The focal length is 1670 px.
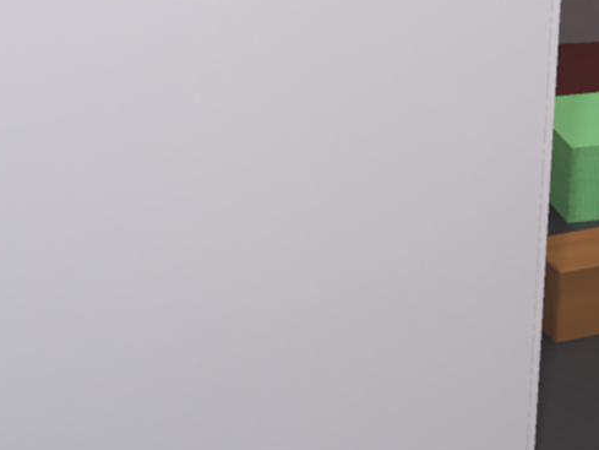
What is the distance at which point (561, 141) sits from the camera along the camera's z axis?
0.72 m

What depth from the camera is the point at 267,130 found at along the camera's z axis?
1.451 ft

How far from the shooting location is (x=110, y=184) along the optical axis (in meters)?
0.44

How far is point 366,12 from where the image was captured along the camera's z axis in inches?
17.14

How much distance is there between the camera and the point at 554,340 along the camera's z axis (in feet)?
2.04

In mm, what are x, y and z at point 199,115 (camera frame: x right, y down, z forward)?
(-26, -29, 436)

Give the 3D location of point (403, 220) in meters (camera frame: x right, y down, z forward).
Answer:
(0.029, -0.001, 0.463)

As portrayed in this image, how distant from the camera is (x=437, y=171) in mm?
459

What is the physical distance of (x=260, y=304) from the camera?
46.3 centimetres

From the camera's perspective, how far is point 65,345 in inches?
17.87

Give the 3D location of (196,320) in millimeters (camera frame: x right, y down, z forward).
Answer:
(-28, 26, 461)

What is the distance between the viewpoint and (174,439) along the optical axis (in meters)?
0.47
